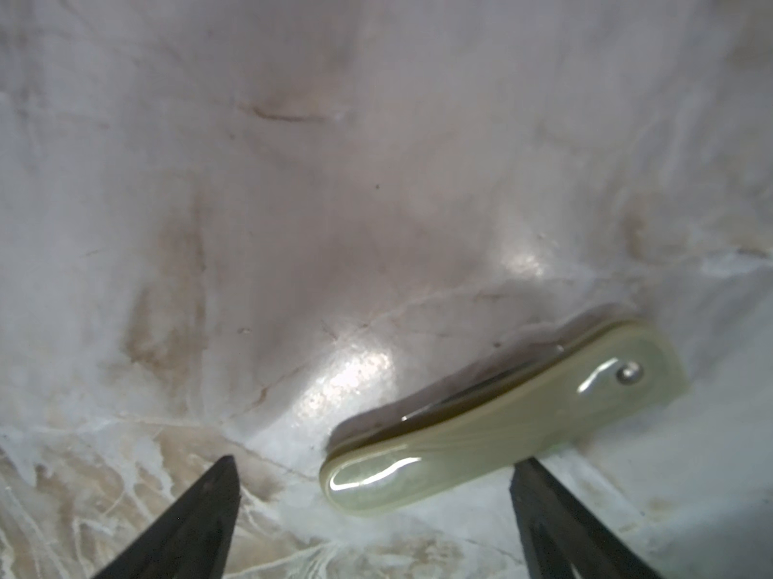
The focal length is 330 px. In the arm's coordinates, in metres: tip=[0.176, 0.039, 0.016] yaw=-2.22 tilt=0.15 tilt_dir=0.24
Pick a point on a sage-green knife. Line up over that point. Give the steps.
Sage-green knife: at (497, 430)
Where the gripper would land: (380, 471)
Gap right in the image ≈ 0.031 m
Gap up in the image ≈ 0.017 m
Image right, in the arm's axes = (cos(yaw), sin(yaw)) = (cos(-2.22), sin(-2.22)) = (-0.605, -0.797)
Image up, in the arm's axes = (-sin(yaw), cos(yaw)) = (0.797, -0.605)
Move = gap right * image right + gap up * image up = 0.031 * (-0.605, -0.797) + 0.017 * (0.797, -0.605) = (-0.005, -0.035) m
Goal = tip + move = (0.176, 0.039) + (-0.005, -0.035) = (0.171, 0.004) m
Length of the move = sqrt((-0.005)^2 + (-0.035)^2) = 0.035 m
Already lined up (within 0.02 m)? 0.035 >= 0.02, so no
